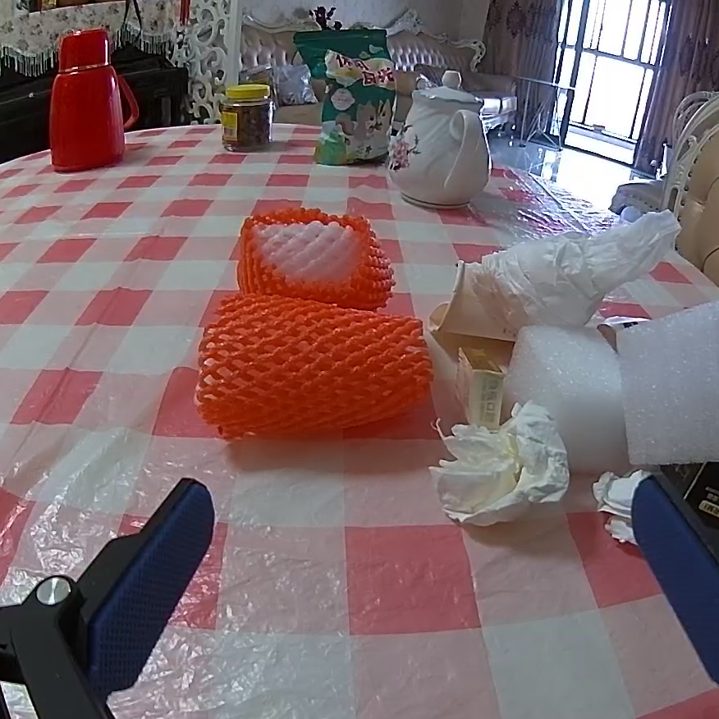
The white tissue at x=510, y=469 has a width of 43 millimetres.
As for the white teapot at x=441, y=151 and the jar at x=245, y=114, the farther away is the jar.
The camera sees the white tissue at x=510, y=469 at a depth of 221 millimetres.
